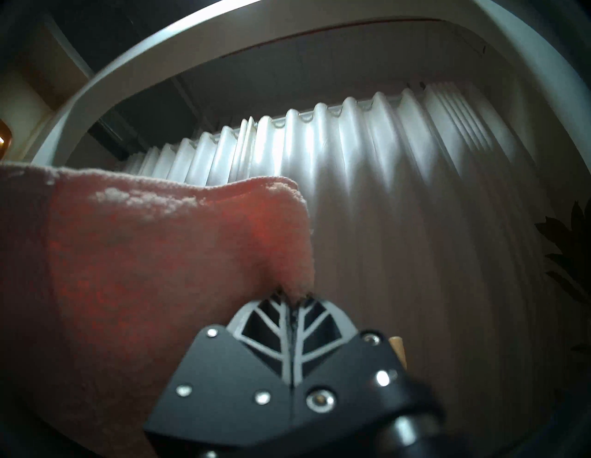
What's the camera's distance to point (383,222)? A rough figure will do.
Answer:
Approx. 46 in
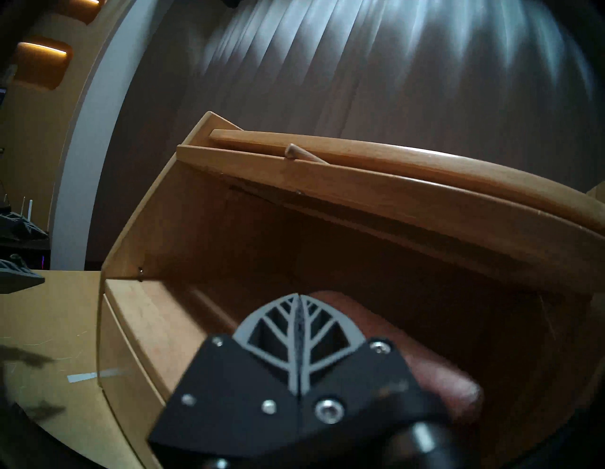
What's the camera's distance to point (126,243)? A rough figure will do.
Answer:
Approx. 9 in
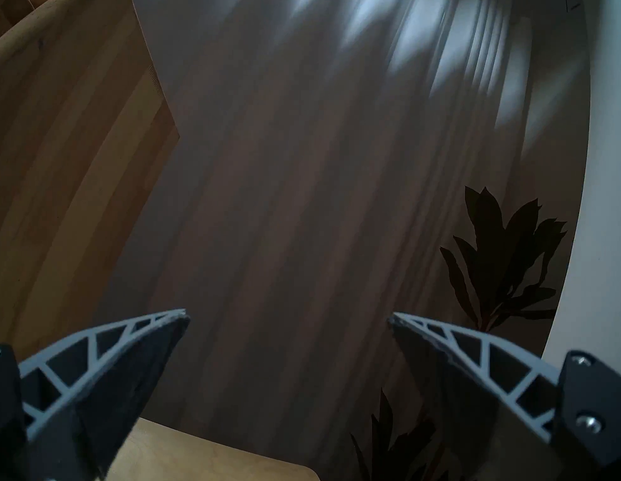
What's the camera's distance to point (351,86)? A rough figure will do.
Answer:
Approx. 44 in
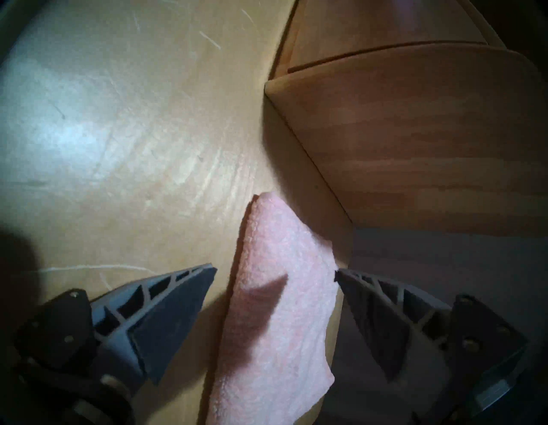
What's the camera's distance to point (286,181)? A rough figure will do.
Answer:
Approx. 7 in
